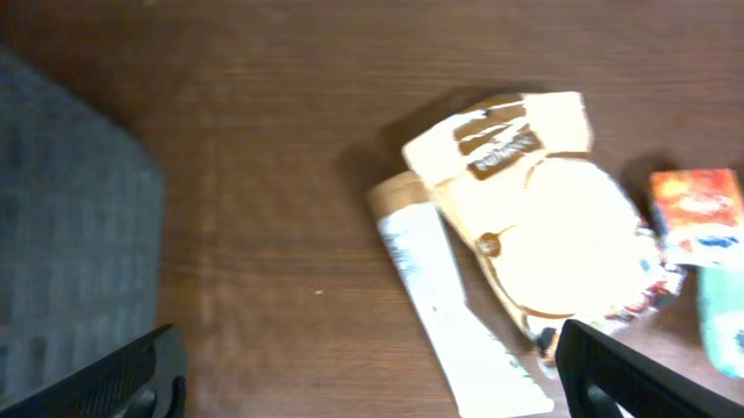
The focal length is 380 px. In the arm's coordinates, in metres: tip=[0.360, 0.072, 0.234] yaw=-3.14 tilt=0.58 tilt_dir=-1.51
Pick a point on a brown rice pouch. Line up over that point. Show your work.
Brown rice pouch: pixel (543, 216)
Where the gripper would land: (379, 281)
Error right in the image ≈ 0.140 m
Error up in the image ≈ 0.058 m
Image right, in the arm's axes = (cos(yaw), sin(yaw)) = (cos(-3.14), sin(-3.14)) = (-1.000, -0.002)
Image up, in the arm's axes = (-sin(yaw), cos(yaw)) = (0.002, -1.000)
Move = error right × image right + error up × image up = 0.140 × (-1.000, -0.002) + 0.058 × (0.002, -1.000) = (-0.140, -0.058) m
New position = tip + move = (0.360, 0.072) + (-0.140, -0.058) = (0.220, 0.014) m
Length of the move = √((-0.140)² + (-0.058)²) = 0.152 m
Already lined up (within 0.02 m)? 0.152 ≥ 0.02, so no
